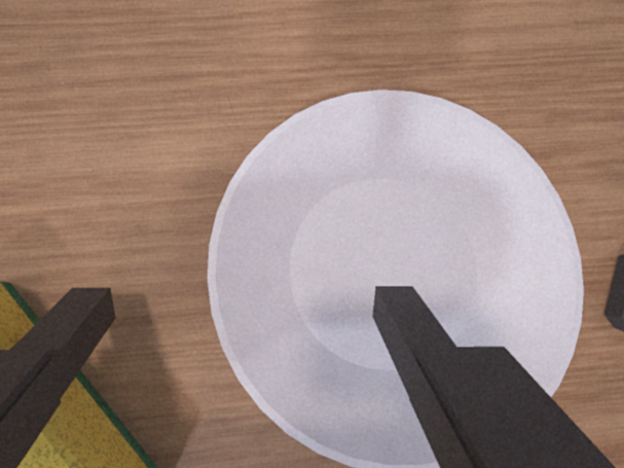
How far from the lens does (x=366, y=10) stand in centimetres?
19.4

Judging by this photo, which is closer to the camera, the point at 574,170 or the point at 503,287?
the point at 503,287

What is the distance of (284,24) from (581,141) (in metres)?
0.15

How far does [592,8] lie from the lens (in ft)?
0.70

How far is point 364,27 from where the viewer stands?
0.19 metres

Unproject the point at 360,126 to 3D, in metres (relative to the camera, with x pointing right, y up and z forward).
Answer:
(0.020, 0.046, 0.166)

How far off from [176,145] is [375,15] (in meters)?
0.12

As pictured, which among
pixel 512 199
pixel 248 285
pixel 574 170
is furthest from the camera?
pixel 574 170

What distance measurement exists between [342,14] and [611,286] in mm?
178

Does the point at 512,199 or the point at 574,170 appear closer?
the point at 512,199

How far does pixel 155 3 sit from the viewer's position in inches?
7.03

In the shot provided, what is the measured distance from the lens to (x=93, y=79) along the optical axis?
168 mm

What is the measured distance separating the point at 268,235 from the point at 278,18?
4.28 inches

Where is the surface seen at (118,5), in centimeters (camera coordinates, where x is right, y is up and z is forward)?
(-9.3, 10.9, 17.6)

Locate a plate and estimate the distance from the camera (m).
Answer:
[384, 224], 0.174 m

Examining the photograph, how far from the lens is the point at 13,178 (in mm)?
156

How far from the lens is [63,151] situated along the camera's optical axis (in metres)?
0.16

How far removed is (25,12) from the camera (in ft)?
0.55
